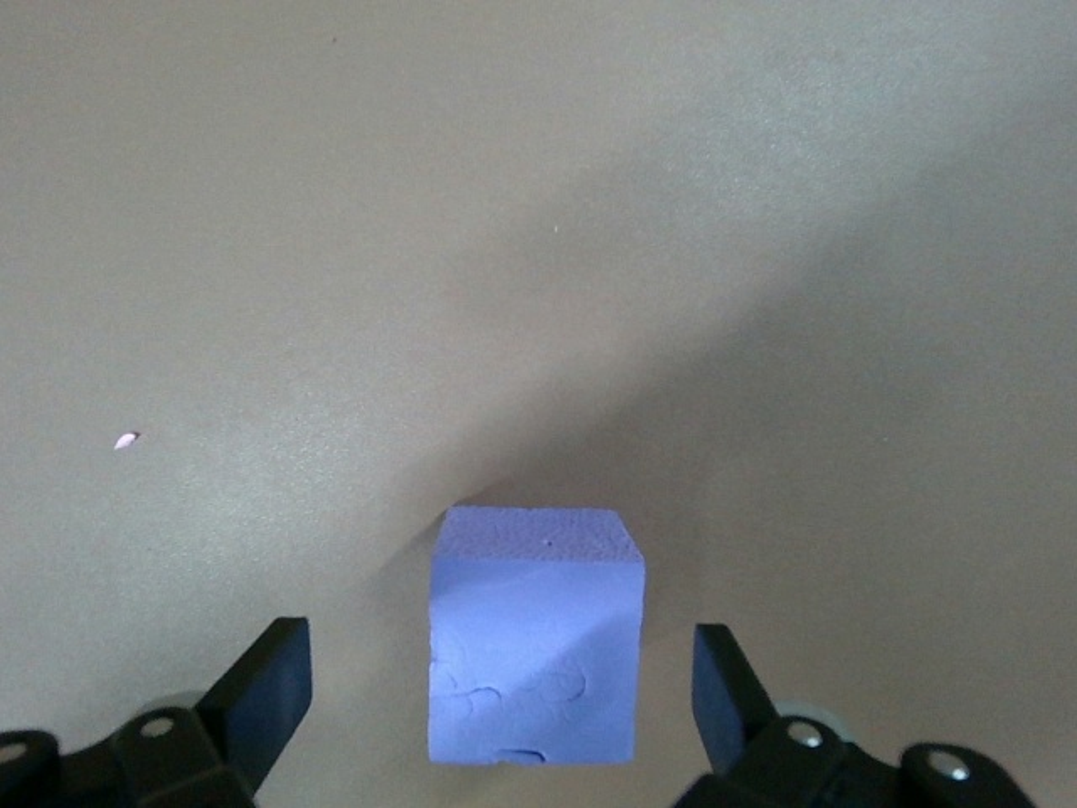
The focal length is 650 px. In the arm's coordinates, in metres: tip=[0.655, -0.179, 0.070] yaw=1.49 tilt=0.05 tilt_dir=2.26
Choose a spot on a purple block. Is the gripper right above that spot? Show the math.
Purple block: pixel (541, 640)
Spot straight below the gripper: (504, 632)
Offset right in the picture ~ 0.010 m
Offset up in the picture ~ -0.002 m
Picture right, in the arm's axes = (cos(yaw), sin(yaw)) = (cos(1.49), sin(1.49)) = (0.081, 0.997)
Picture up, in the arm's axes = (-sin(yaw), cos(yaw)) = (-0.997, 0.081)
Move = offset right * picture right + offset up * picture up = 0.010 * (0.081, 0.997) + (-0.002) * (-0.997, 0.081) = (0.003, 0.010) m
Target = tip + move = (0.655, -0.179) + (0.003, 0.010) = (0.658, -0.169) m
Distance to move = sqrt(0.003**2 + 0.010**2) = 0.010 m
Lined up (within 0.02 m)? 0.010 < 0.02, so yes
